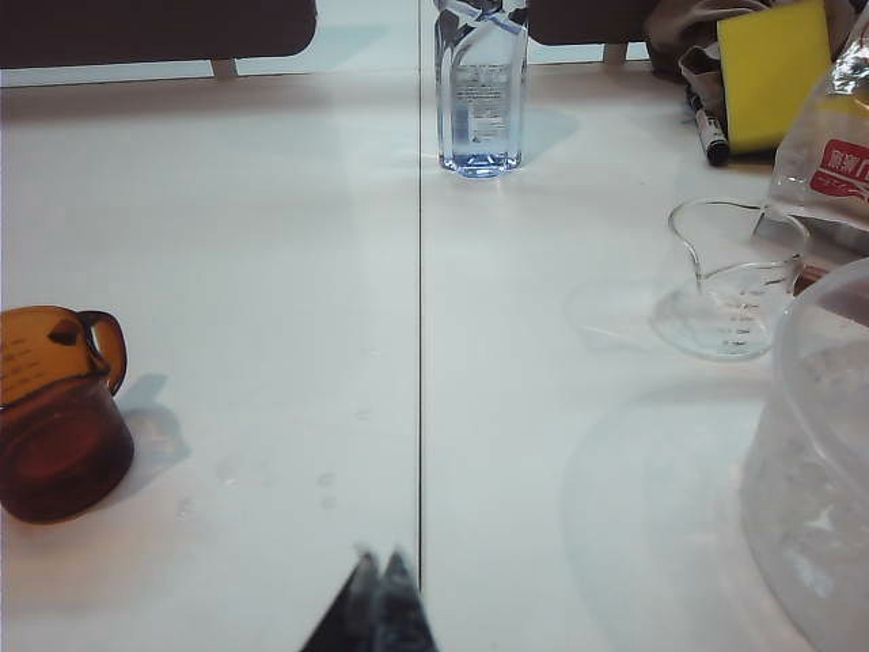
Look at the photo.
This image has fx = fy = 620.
Would taping a card over the left half of the image leave the amber cup mostly uncovered? Answer in JSON. Answer: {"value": "no"}
Which side should I shove the amber cup from, left or right, so it slides out of the frame across the closer side edge? Answer in JSON. Answer: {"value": "right"}
